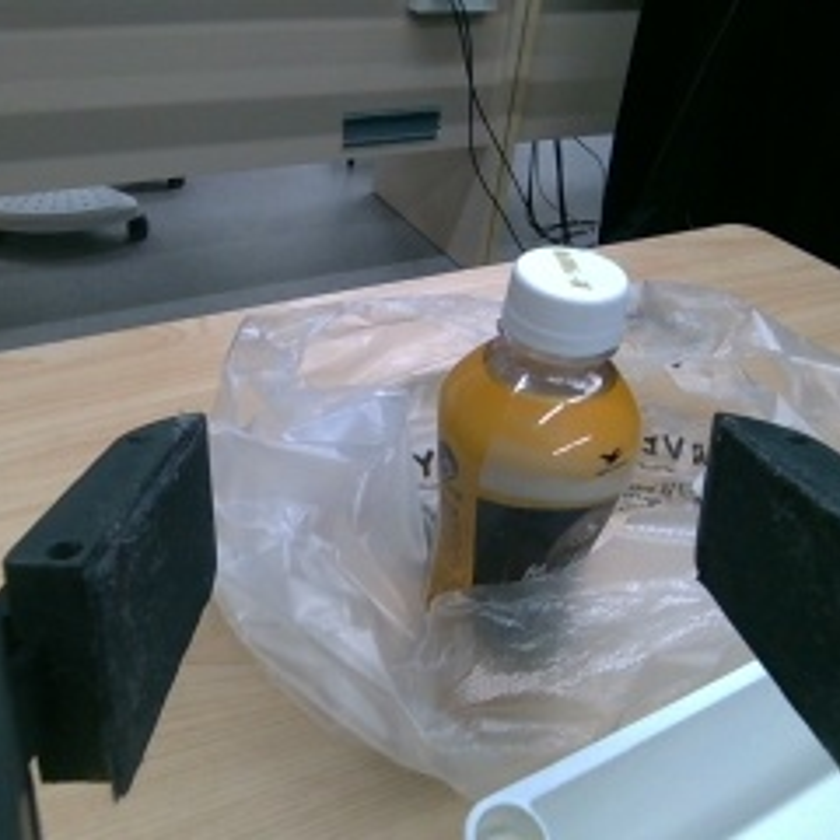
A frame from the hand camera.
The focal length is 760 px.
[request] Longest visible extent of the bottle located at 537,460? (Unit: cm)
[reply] I'd put the bottle located at 537,460 at 8.9 cm.
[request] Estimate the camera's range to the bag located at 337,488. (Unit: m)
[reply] The bag located at 337,488 sits about 0.245 m away.
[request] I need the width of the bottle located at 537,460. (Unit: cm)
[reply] 5.5 cm, roughly.
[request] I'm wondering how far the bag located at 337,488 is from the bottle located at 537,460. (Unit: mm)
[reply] Roughly 74 mm in a straight line.
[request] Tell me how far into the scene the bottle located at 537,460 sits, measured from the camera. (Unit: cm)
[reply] Approximately 19.7 cm.
